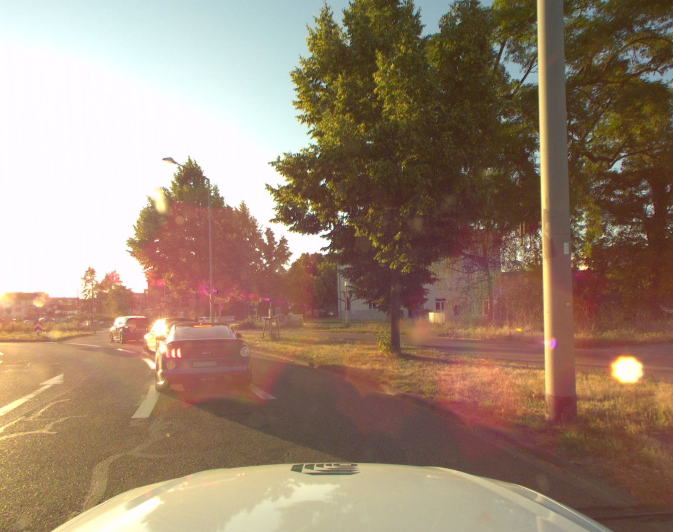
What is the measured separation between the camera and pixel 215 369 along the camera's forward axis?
7389mm

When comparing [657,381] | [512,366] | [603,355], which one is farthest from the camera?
[603,355]

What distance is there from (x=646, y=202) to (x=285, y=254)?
2042 centimetres

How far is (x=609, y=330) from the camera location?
1536 centimetres

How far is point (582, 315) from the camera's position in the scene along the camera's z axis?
70.2 ft

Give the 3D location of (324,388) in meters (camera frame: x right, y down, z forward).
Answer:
(-0.25, 2.29, 7.52)

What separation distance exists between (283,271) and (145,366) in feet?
34.5

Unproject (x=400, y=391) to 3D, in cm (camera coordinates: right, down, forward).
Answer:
(114, 225, 723)

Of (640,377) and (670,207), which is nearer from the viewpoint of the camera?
(640,377)

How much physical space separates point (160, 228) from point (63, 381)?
64.0 feet

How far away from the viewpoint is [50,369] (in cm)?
1033

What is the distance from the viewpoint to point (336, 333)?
78.3ft

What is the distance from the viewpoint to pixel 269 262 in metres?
20.9

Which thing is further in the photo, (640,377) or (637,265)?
(637,265)

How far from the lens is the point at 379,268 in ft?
81.3

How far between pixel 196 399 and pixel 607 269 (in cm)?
2664

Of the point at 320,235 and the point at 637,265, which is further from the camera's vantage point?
the point at 637,265

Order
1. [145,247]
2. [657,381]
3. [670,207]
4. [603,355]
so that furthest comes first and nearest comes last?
[145,247]
[670,207]
[603,355]
[657,381]

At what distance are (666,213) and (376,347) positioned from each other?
57.2 feet

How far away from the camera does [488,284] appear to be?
29.8m

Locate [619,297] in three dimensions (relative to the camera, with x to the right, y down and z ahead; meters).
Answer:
(17.24, 2.00, 25.65)

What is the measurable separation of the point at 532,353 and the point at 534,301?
15.8 meters

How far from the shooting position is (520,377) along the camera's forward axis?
767cm
